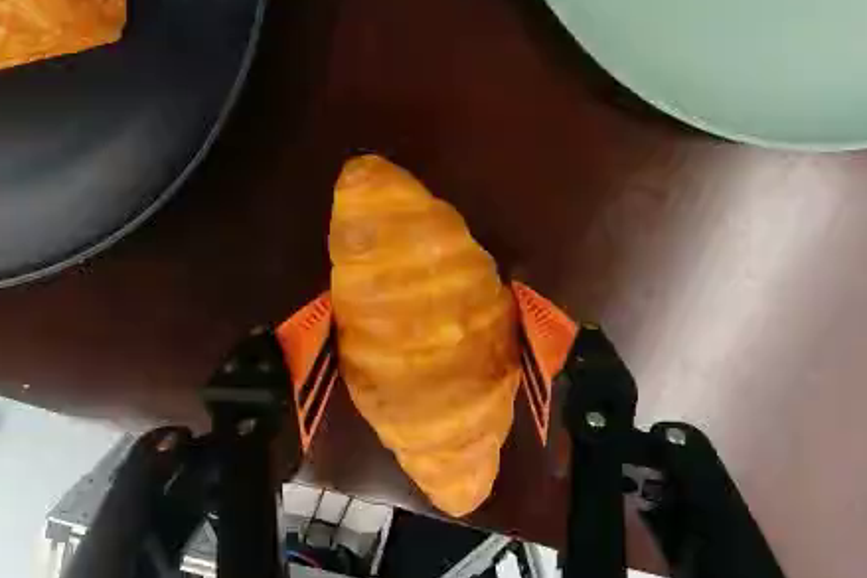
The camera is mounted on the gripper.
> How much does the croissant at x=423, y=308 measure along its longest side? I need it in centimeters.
12
